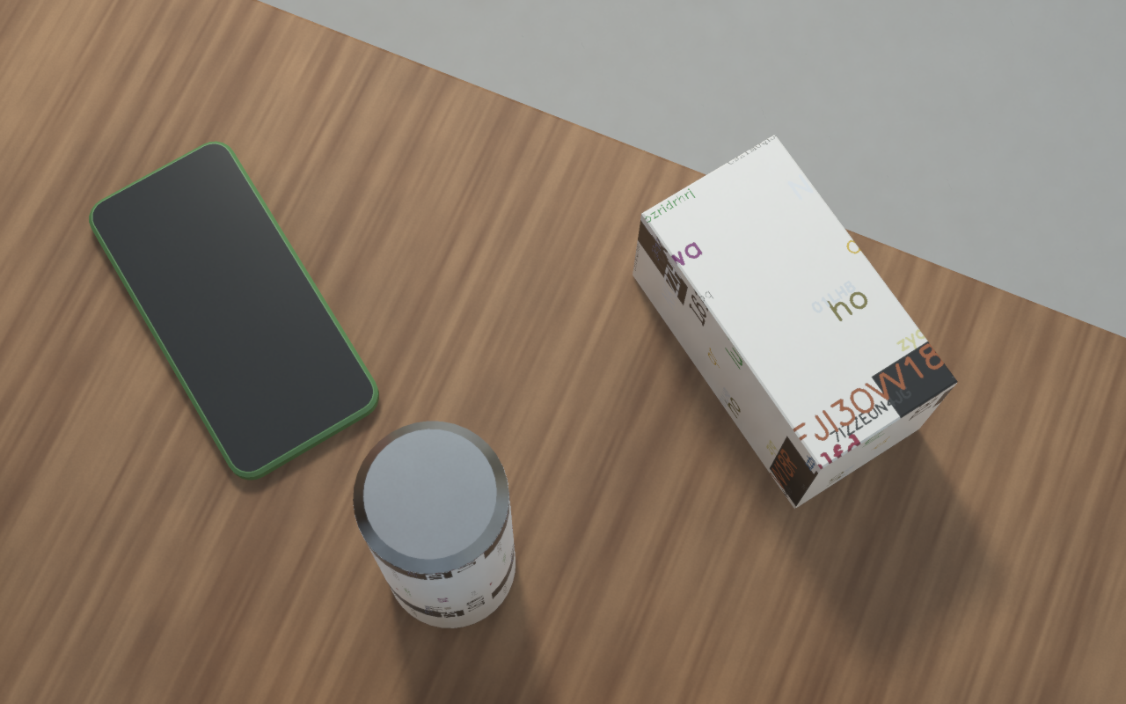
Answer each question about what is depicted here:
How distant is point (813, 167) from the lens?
153.8 centimetres

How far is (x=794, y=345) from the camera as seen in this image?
2.096ft

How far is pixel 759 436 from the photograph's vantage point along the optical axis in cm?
67.8

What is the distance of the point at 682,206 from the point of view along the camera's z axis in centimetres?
65.6

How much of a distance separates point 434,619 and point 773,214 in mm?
210

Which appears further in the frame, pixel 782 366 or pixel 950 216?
pixel 950 216

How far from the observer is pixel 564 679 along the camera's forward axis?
66.9 centimetres

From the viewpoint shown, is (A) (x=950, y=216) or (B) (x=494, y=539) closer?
(B) (x=494, y=539)

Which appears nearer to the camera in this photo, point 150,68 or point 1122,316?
point 150,68

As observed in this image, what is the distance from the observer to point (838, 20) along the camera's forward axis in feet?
5.201

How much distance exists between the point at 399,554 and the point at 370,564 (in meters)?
0.137

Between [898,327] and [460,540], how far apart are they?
0.663ft

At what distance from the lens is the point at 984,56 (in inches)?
62.01

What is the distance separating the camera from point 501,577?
628mm

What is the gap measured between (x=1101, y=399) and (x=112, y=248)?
1.422ft

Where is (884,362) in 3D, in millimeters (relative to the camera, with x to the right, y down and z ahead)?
(125, 4, 637)

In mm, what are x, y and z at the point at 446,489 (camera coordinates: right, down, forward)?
(-39, 47, 556)
